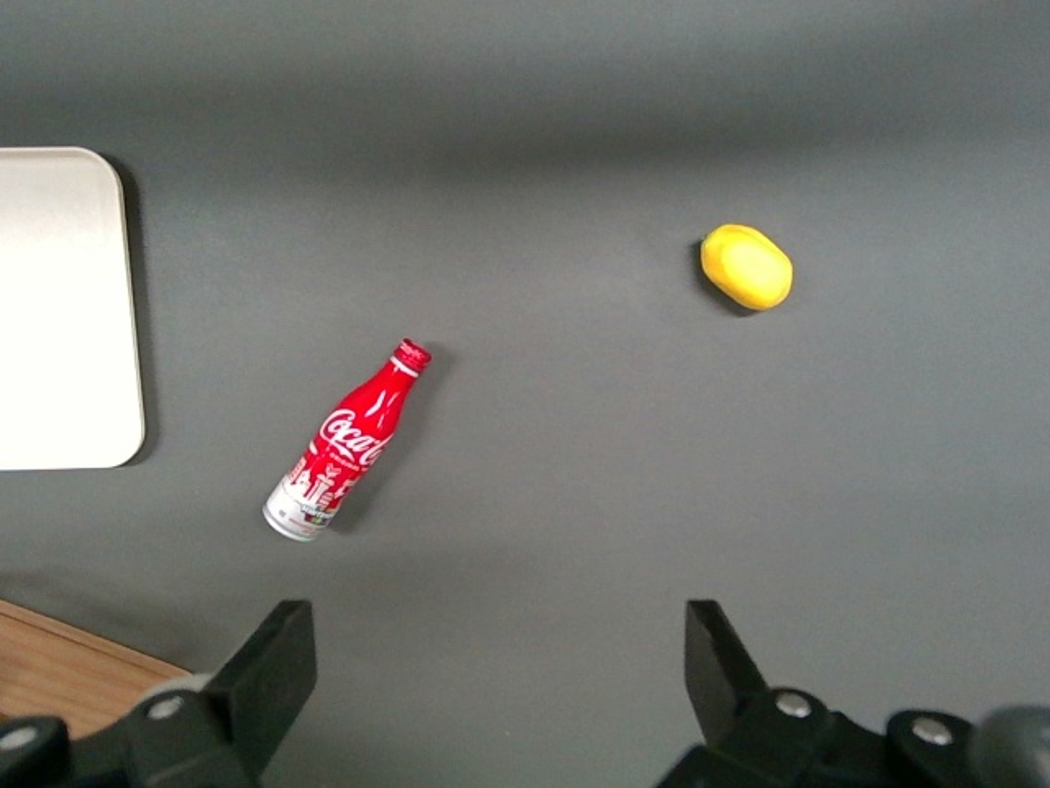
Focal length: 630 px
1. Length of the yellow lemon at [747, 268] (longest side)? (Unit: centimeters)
About 8.4 cm, I think.
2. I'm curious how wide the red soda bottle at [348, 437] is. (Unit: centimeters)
I'd say 5.1 cm.
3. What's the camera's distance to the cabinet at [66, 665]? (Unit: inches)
Maybe 21.2 in.
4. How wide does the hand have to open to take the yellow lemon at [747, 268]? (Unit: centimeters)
Around 5.7 cm across.
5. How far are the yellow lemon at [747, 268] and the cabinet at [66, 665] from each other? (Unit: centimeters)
Straight line: 66.6 cm.
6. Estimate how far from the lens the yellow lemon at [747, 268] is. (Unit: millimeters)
The yellow lemon at [747, 268] sits about 511 mm away.
